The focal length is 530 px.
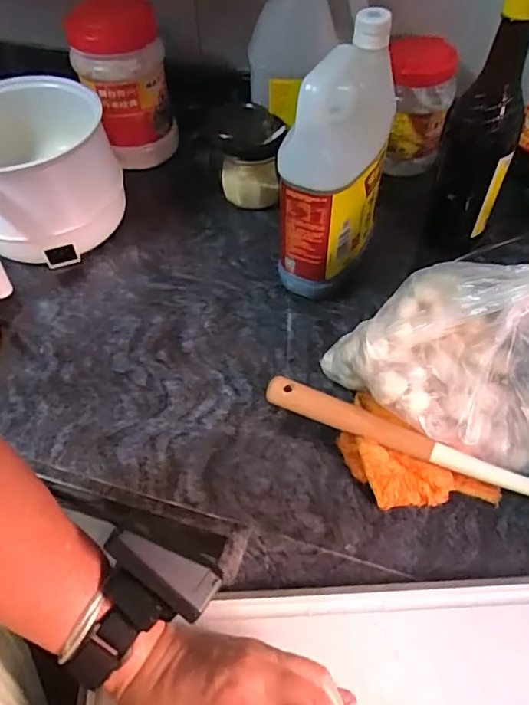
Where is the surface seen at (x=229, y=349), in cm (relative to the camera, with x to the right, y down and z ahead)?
(-3.4, -0.3, 52.5)

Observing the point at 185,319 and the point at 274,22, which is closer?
the point at 185,319

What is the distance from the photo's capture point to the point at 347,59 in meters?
0.422

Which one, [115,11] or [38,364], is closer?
[38,364]

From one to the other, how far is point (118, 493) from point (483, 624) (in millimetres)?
287

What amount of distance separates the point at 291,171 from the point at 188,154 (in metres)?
0.295

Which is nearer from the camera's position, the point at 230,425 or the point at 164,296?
the point at 230,425

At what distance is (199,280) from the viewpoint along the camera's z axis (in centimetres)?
58.0

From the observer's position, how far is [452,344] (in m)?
0.414

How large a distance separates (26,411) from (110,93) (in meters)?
0.387

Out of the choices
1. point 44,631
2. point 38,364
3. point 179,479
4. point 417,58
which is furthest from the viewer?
point 417,58

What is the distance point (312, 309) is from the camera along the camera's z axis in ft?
1.803

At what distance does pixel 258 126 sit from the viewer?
24.04 inches

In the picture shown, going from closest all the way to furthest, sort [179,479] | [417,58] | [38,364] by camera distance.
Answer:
[179,479] < [38,364] < [417,58]

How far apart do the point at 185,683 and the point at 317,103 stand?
1.279 ft

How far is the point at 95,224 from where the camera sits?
1.925ft

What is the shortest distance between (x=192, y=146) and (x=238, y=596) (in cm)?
53.5

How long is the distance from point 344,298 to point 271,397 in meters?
0.160

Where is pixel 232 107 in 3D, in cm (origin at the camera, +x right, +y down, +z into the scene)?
(-3.7, -28.5, 62.0)

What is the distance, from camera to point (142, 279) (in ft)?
1.912

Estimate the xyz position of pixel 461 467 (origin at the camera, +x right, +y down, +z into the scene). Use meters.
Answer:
(0.151, 0.088, 0.409)

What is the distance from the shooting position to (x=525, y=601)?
1.205 ft

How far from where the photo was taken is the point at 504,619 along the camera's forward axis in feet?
1.187
